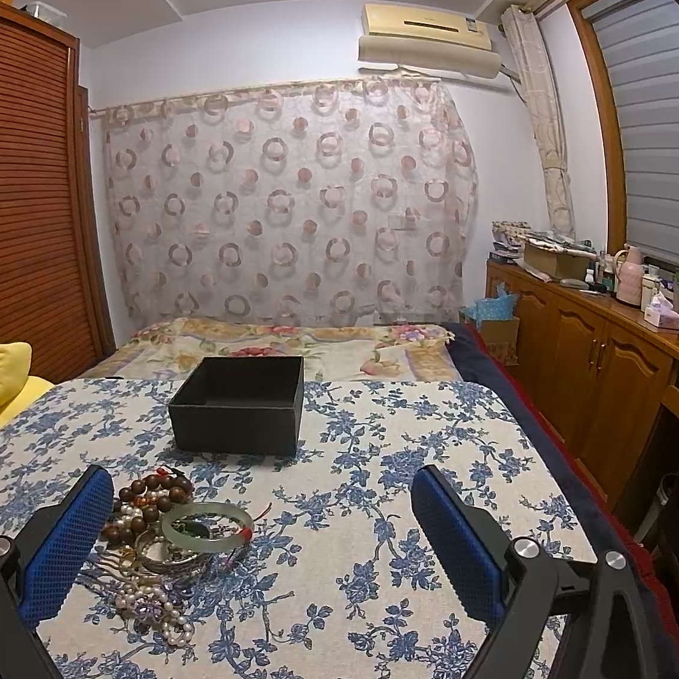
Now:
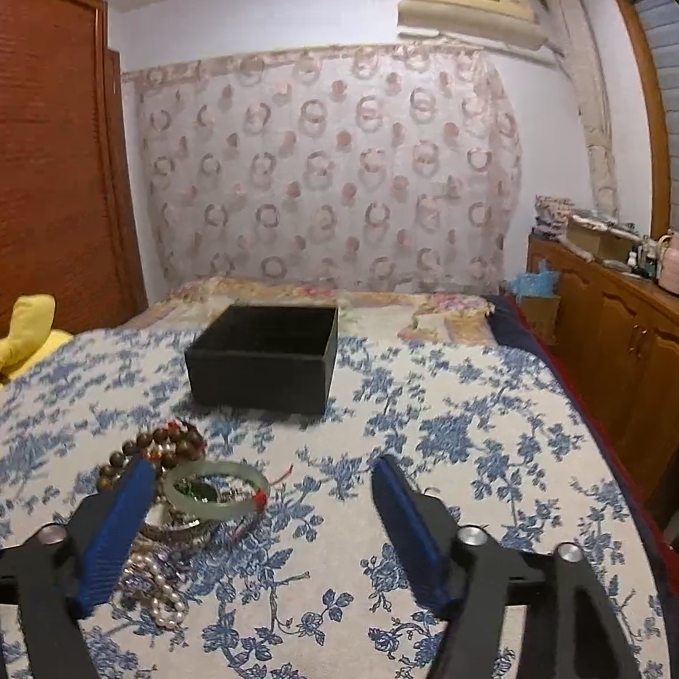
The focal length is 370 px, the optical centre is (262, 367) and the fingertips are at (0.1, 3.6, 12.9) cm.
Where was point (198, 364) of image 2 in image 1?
[180, 416]
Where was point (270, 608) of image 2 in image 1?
[263, 623]
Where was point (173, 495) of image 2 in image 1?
[171, 535]
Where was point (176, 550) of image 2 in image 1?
[178, 581]
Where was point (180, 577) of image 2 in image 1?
[184, 603]
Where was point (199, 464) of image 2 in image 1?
[189, 506]
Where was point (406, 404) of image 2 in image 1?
[368, 443]
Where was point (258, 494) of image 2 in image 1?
[244, 529]
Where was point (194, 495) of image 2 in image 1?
[188, 534]
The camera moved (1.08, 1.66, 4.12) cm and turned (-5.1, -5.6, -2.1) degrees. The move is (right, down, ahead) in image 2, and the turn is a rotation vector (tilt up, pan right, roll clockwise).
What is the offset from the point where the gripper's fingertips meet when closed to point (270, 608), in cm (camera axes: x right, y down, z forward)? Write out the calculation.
Same point in image 1: (263, 623)
Lens distortion: too large to triangulate
Depth by eye ≈ 17.2 cm
Right of the camera ≈ 0.4 cm
Down from the camera ≈ 13.3 cm
From the fingertips = (right, down, depth) - fingertips = (0.4, 13.3, 17.2) - (0.1, 3.6, 12.9) = (0.3, 9.7, 4.3) cm
If I closed now, would that point be between the fingertips? no
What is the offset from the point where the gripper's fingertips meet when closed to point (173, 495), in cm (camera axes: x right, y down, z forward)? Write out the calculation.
Same point in image 1: (171, 535)
Lens distortion: too large to triangulate
Depth by eye ≈ 21.9 cm
Right of the camera ≈ -5.6 cm
Down from the camera ≈ 8.1 cm
From the fingertips = (right, down, depth) - fingertips = (-5.6, 8.1, 21.9) - (0.1, 3.6, 12.9) = (-5.7, 4.5, 9.0) cm
If I closed now, would that point be between the fingertips? no
